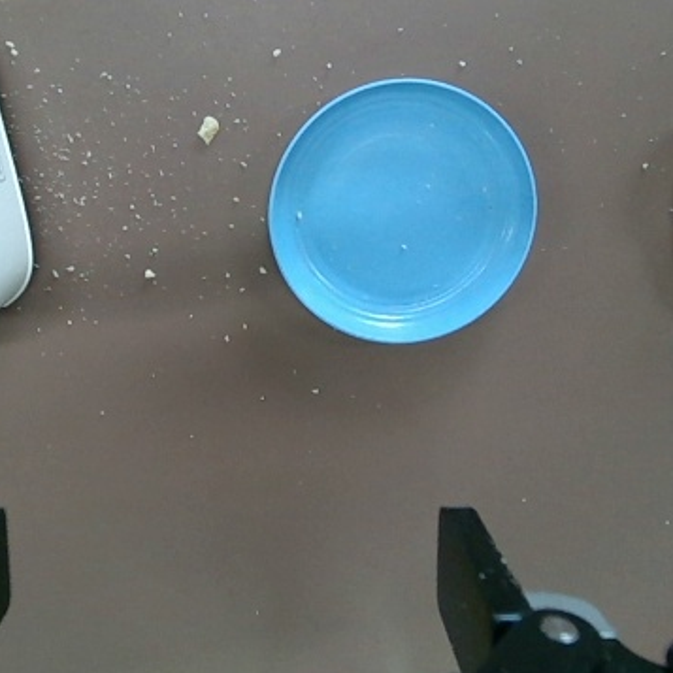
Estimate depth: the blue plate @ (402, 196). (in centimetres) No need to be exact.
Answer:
It's about 55 cm away.
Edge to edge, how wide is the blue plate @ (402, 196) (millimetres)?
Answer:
Looks like 196 mm.
